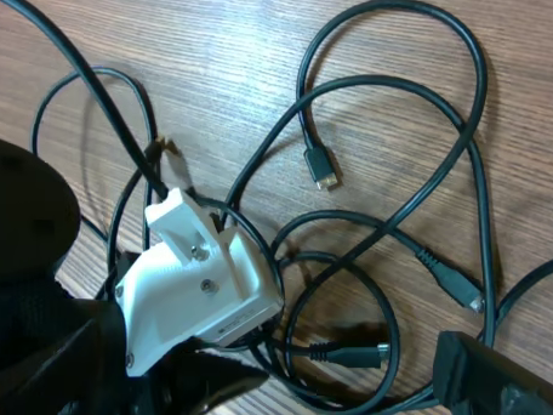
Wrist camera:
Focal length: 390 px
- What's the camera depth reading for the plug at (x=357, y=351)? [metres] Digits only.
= 0.237
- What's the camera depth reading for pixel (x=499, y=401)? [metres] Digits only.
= 0.071
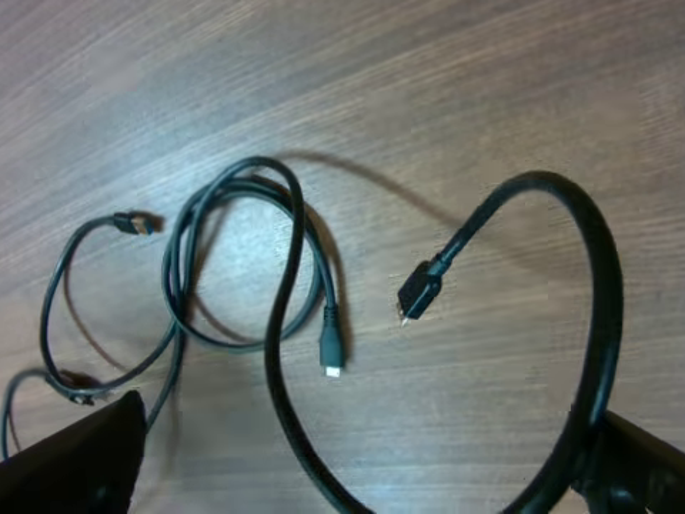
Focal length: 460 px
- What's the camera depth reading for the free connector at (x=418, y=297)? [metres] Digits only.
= 0.261
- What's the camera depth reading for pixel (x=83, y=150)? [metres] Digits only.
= 0.346
